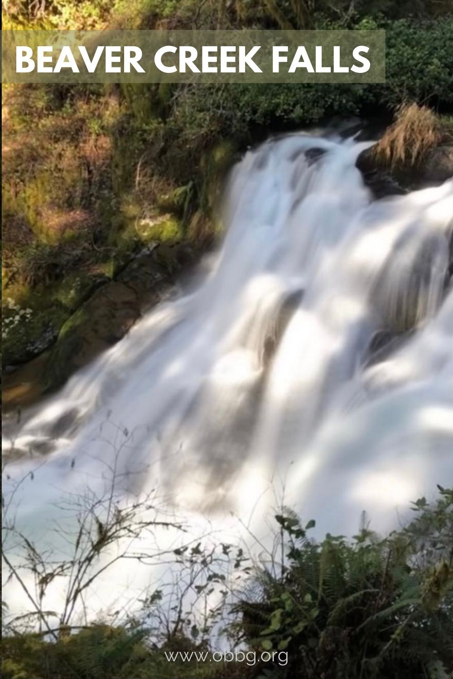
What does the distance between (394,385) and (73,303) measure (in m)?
4.70

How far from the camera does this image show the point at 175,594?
156 inches

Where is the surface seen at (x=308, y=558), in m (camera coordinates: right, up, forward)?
(0.35, -0.93, 2.89)

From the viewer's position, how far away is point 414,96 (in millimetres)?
8078

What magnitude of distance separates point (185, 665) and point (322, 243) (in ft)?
15.3

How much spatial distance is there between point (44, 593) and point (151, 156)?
267 inches

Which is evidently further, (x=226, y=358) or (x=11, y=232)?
(x=11, y=232)

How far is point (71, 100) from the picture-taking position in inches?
409

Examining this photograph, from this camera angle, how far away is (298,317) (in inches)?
245

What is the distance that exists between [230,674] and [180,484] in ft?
8.63

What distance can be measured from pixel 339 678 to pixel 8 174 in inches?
363

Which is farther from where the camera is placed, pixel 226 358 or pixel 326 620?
pixel 226 358

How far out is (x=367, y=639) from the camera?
263 centimetres

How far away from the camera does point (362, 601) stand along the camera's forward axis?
2.71 metres

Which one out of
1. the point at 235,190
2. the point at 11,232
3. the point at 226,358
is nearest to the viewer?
the point at 226,358

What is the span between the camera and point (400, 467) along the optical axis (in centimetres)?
459

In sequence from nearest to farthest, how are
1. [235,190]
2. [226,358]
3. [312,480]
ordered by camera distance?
1. [312,480]
2. [226,358]
3. [235,190]

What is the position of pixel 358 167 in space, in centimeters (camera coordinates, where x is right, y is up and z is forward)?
(139, 182, 716)

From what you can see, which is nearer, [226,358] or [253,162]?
[226,358]

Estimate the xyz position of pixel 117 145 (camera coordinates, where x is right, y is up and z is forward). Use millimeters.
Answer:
(-1559, 2767, 9695)

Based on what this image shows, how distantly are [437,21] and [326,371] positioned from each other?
6.30 meters

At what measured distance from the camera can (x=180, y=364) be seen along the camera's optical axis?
21.9ft

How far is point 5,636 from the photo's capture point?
122 inches
